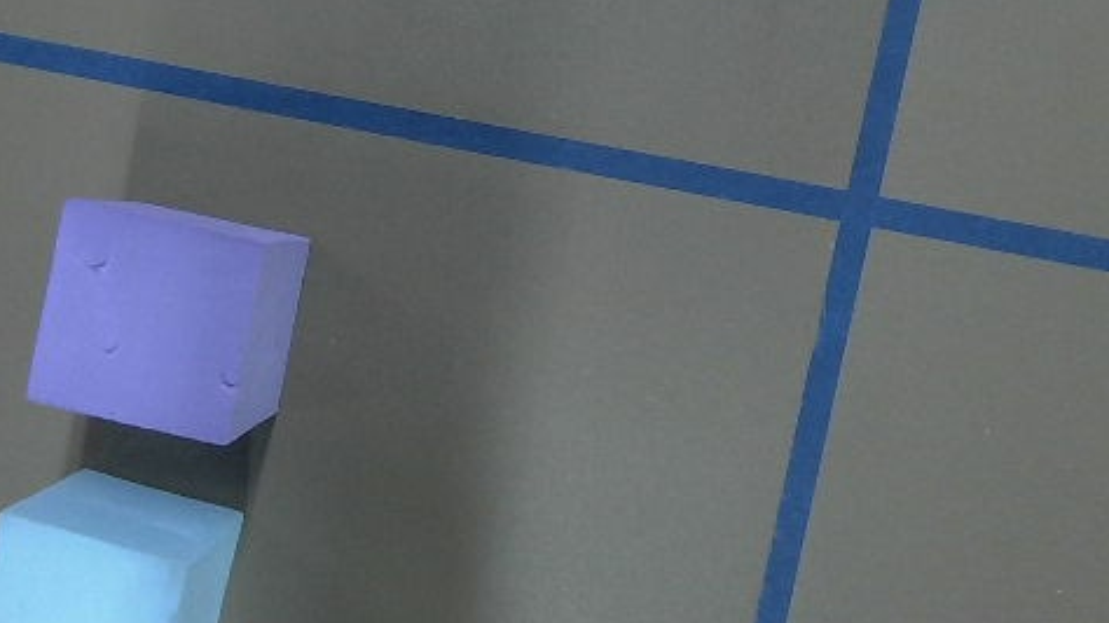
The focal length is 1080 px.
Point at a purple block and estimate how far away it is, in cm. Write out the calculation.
Position in the image: (167, 324)
Edge pixels: (47, 297), (288, 345)
Apparent size = sqrt((288 - 47)^2 + (345 - 297)^2) = 246 px
Real size: about 7.6 cm
Depth = focal length * real size / apparent size = 1080 * 7.6 / 246 = 33.4 cm
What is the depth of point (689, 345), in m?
0.353
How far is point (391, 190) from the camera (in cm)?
36.2
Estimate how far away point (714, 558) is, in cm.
35.4
